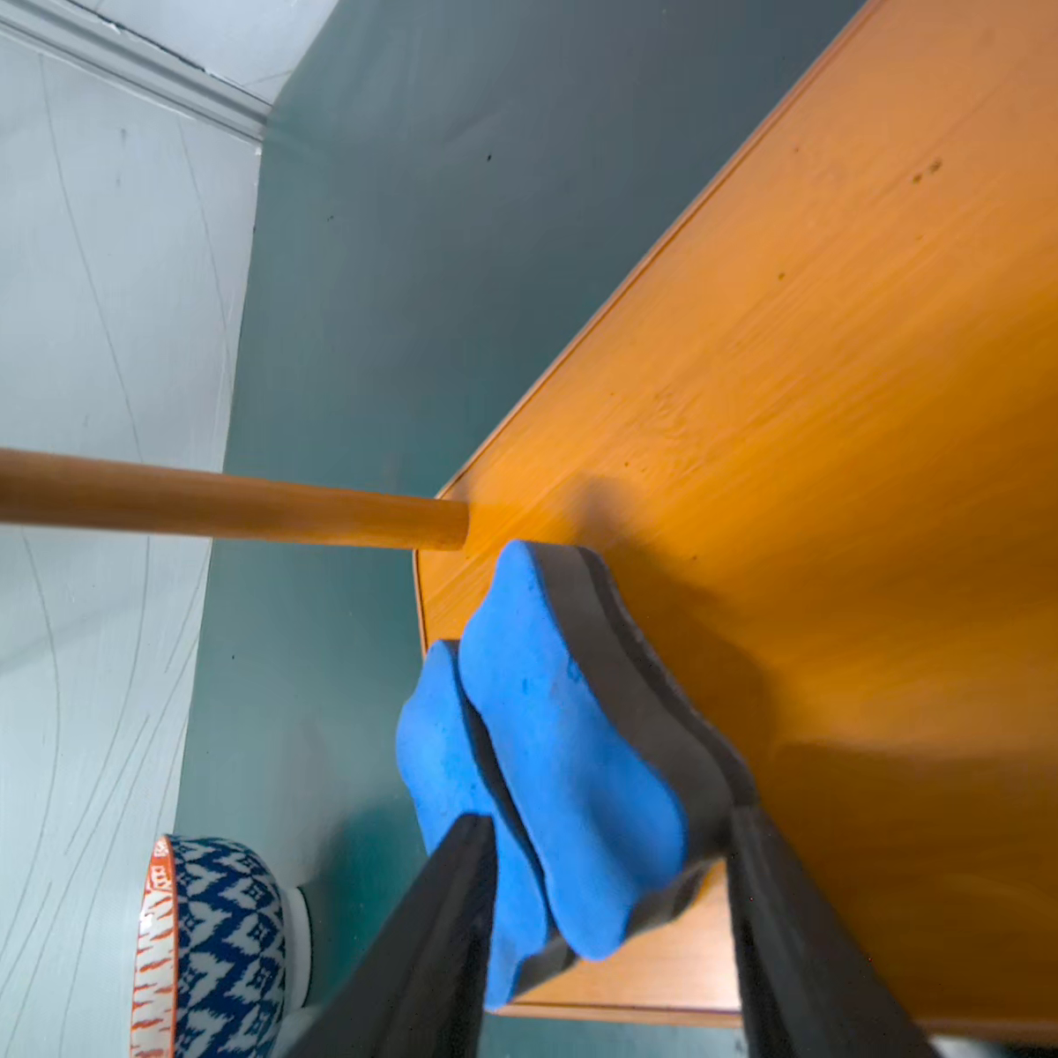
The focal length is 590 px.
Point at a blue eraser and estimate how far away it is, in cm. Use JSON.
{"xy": [626, 780], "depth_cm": 9.7}
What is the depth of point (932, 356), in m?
0.094
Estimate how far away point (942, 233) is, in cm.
9.5
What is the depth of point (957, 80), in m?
0.096
